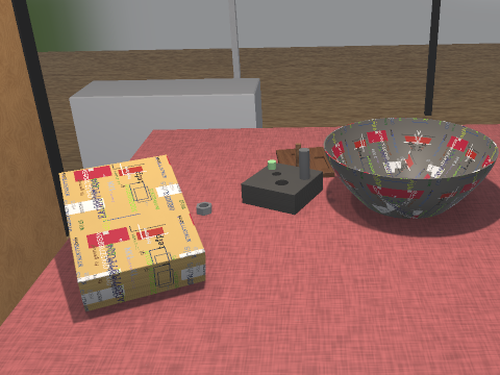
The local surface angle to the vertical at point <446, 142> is 29 degrees.
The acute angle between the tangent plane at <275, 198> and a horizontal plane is 90 degrees.
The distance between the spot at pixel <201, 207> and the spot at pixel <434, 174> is 33.9 cm.
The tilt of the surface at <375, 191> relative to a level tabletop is 60 degrees.
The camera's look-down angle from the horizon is 25 degrees.
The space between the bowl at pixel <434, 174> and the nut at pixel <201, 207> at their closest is 16.6 cm.
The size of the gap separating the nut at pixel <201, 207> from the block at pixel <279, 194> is 4.3 cm.
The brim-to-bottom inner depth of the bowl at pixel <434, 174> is 7.7 cm.
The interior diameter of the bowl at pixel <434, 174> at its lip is 22.4 cm.
